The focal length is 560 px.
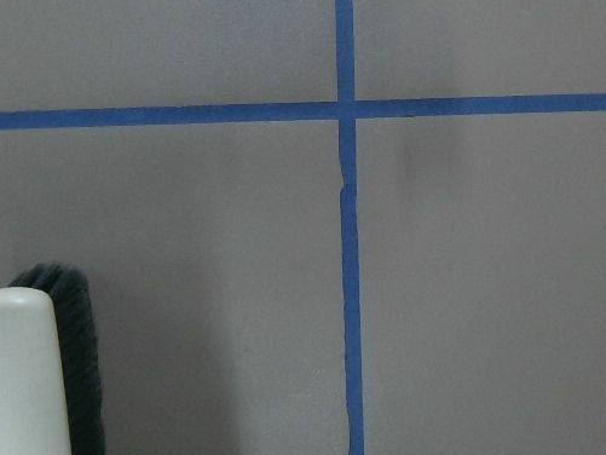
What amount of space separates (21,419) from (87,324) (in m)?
0.07

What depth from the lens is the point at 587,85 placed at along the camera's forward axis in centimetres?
32.2

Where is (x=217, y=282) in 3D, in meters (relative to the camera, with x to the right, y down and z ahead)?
(-0.050, 0.032, 0.329)

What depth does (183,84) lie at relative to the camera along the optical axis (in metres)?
0.32

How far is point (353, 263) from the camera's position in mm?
328

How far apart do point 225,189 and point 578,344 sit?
23.1 centimetres

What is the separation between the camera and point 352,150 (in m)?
0.32

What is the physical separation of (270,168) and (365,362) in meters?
0.13

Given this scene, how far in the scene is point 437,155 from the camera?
0.32m

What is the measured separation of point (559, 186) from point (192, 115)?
217 millimetres

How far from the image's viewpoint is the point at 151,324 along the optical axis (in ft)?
1.08

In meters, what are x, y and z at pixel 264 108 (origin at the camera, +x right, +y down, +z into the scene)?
(-0.022, -0.068, 0.322)

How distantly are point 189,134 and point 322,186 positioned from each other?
8.2 cm

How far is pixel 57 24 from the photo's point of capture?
319mm

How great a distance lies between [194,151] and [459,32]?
6.55 inches

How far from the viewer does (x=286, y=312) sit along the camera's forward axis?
0.33 m

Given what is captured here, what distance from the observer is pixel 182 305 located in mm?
330

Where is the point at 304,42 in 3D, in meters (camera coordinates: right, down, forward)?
(0.001, -0.105, 0.320)
